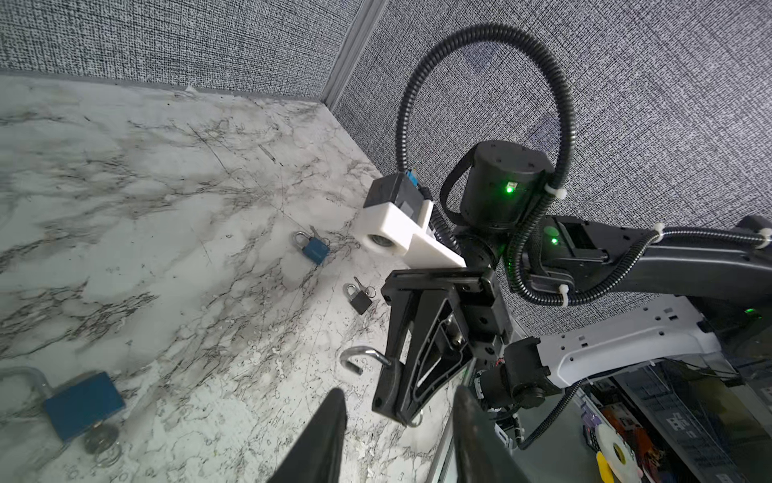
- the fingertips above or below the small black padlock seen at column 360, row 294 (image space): below
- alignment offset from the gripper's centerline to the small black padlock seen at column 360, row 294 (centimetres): left: 5.8 / down: 18.8
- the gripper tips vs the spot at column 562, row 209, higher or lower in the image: lower
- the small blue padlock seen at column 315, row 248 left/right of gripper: left
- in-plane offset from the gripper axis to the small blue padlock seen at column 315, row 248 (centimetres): left: 13.2 / down: 11.5
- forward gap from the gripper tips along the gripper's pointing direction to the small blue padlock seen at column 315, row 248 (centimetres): 34.1
